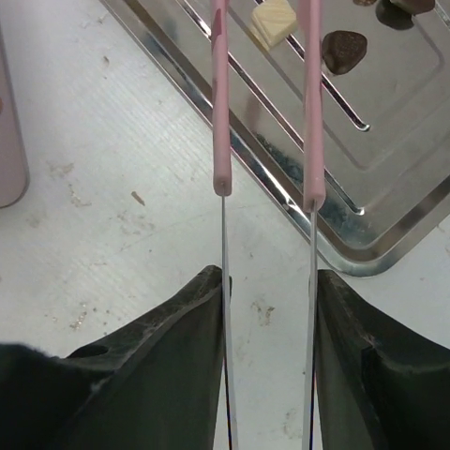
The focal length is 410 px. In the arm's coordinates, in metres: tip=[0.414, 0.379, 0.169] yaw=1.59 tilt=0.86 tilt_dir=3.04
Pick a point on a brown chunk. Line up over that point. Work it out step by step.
Brown chunk: pixel (344, 47)
Going straight down, the gripper lands at: (243, 244)
Offset right in the picture: about 0.071 m
Offset up in the picture: about 0.142 m
Picture right, in the arm's axes = (cos(yaw), sin(yaw)) = (cos(1.59), sin(1.59)) = (-0.019, 1.000)
Picture up, in the arm's axes = (-sin(yaw), cos(yaw)) = (-1.000, -0.019)
Move = offset right * picture right + offset up * picture up = 0.071 * (-0.019, 1.000) + 0.142 * (-1.000, -0.019) = (-0.143, 0.068) m
Goal = tip + move = (0.414, 0.379) + (-0.143, 0.068) = (0.271, 0.447) m
Distance to move = sqrt((-0.143)^2 + 0.068^2) = 0.158 m
Lined up to begin with (within 0.02 m)? 0.158 >= 0.02, so no
